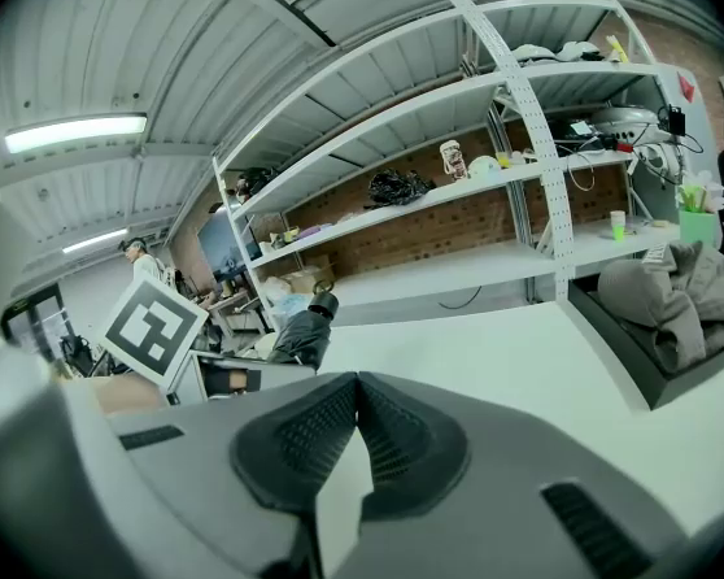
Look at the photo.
**Work out how far the umbrella located at (x=301, y=332) is from point (x=419, y=336). Round it.**
Roughly 19 cm.

**Is the umbrella located at (x=301, y=332) nearer the camera than point (x=513, y=135), or is it the reverse?**
The umbrella located at (x=301, y=332).

**Depth comparison between point (x=280, y=146) and point (x=402, y=365): which is farther?**
Point (x=280, y=146).

**depth of point (x=526, y=279) relative to point (x=419, y=336), how much more
Round it.**
Roughly 83 cm.

**Next, the distance between point (x=513, y=135) and point (x=402, y=365). Round it.**
Roughly 158 cm.

**I want to know how far point (x=526, y=279) is from point (x=366, y=131). Round it.**
Roughly 138 cm.

**Compare point (x=366, y=131) with point (x=249, y=121): which one is closer to the camera?**
Point (x=366, y=131).

